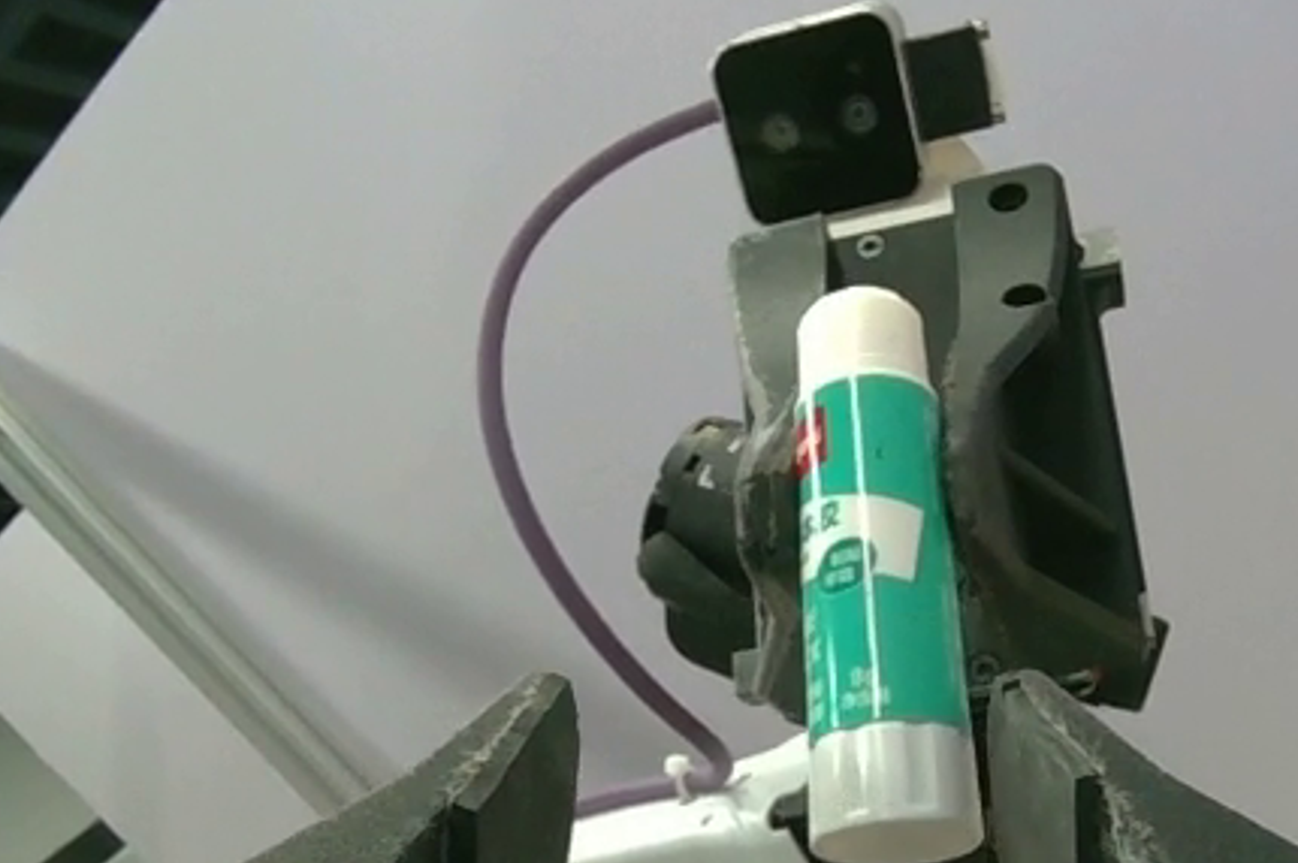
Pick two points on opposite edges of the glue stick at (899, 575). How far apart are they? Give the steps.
True size ≈ 1.9 cm
Opposite edges: (803, 582), (953, 572)
Apparent size = √((953 − 803)² + (582 − 572)²) = 150 px
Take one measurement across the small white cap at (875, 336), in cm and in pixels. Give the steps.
True size ≈ 1.7 cm
Opposite edges: (797, 340), (921, 334)
Apparent size = √((921 − 797)² + (340 − 334)²) = 124 px
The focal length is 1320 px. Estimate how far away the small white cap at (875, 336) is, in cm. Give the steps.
Distance = focal length × true size ÷ apparent size = 1320 × 1.7 ÷ 124 = 18.1 cm
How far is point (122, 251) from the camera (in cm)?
80.4
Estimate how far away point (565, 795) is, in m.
0.14
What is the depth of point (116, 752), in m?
1.10
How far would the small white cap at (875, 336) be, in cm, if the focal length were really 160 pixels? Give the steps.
Distance = focal length × true size ÷ apparent size = 160 × 1.7 ÷ 124 = 2.2 cm
